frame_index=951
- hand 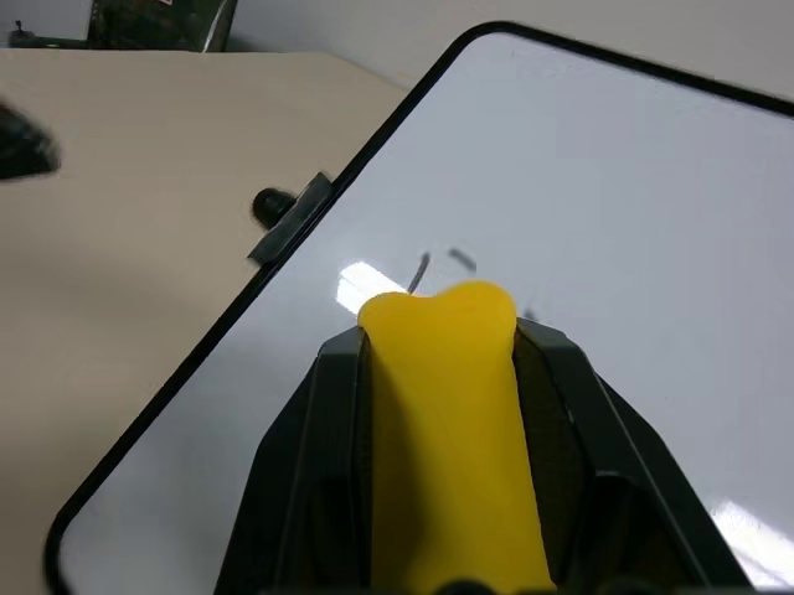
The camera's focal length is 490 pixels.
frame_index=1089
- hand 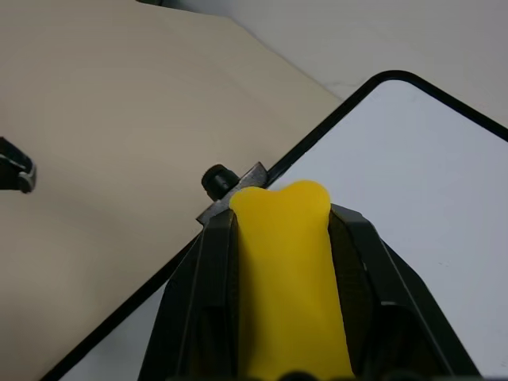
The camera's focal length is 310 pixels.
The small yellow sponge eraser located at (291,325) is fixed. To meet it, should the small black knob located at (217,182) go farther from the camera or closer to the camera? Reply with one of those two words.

closer

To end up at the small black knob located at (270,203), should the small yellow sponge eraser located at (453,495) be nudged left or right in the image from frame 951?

left

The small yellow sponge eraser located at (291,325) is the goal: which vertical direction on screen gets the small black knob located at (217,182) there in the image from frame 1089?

down

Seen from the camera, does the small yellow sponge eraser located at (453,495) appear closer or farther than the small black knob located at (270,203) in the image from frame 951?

closer

